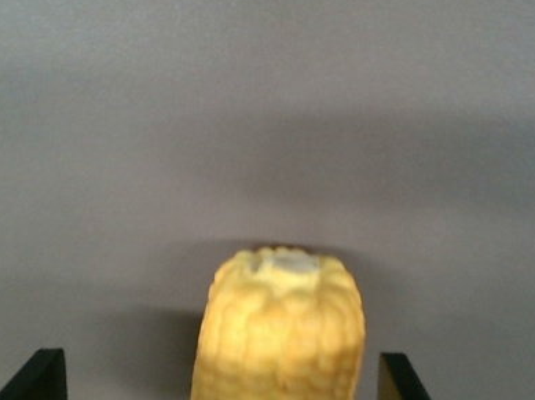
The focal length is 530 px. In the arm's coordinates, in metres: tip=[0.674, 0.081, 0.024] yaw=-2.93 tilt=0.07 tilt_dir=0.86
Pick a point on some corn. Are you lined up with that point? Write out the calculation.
Corn: pixel (273, 382)
Going straight down, the gripper lands at: (226, 364)
Error right in the picture: about 0.015 m
Error up in the picture: about 0.006 m (measured parallel to the ground, though from here the point appears below the landing spot)
Picture right, in the arm's axes = (cos(yaw), sin(yaw)) = (cos(-2.93), sin(-2.93)) = (-0.978, -0.210)
Picture up, in the arm's axes = (-sin(yaw), cos(yaw)) = (0.210, -0.978)
Move = error right * picture right + error up * picture up = 0.015 * (-0.978, -0.210) + 0.006 * (0.210, -0.978) = (-0.013, -0.009) m
Goal = tip + move = (0.674, 0.081) + (-0.013, -0.009) = (0.661, 0.072) m
Length of the move = sqrt((-0.013)^2 + (-0.009)^2) = 0.016 m
Lined up (within 0.02 m)? 0.016 < 0.02, so yes
